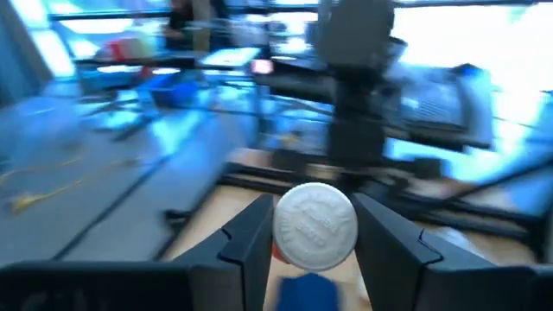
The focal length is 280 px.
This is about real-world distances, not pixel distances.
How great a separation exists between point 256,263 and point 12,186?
10.082 feet

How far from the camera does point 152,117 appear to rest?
3.131m

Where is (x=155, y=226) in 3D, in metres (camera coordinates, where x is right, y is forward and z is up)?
(-0.803, 1.815, -0.446)

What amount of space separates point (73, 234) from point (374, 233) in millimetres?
2245

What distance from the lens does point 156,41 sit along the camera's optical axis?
7.493ft

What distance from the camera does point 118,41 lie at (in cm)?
206.2

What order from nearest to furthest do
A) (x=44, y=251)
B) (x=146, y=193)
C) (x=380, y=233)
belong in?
(x=380, y=233), (x=44, y=251), (x=146, y=193)

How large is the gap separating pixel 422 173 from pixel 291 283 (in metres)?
0.320

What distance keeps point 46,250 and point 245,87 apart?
248.6cm

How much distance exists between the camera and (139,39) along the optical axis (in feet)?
6.544

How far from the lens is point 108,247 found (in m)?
1.697

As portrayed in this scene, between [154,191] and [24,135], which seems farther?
[24,135]

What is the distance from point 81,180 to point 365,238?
8.929 ft

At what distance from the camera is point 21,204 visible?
6.755 feet

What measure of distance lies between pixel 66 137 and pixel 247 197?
2.978 meters

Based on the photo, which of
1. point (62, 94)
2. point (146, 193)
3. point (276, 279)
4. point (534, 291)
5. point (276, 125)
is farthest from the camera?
point (62, 94)

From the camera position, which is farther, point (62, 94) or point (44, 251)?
point (62, 94)

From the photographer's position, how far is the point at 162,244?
618 mm

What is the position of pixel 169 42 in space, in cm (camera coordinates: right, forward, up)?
(-87.0, 221.0, 92.0)

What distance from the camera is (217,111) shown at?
3.162m

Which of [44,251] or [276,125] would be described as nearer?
[44,251]

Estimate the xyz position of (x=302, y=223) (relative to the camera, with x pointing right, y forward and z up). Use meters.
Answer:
(0.008, 0.097, -0.023)

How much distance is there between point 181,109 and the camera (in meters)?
3.248
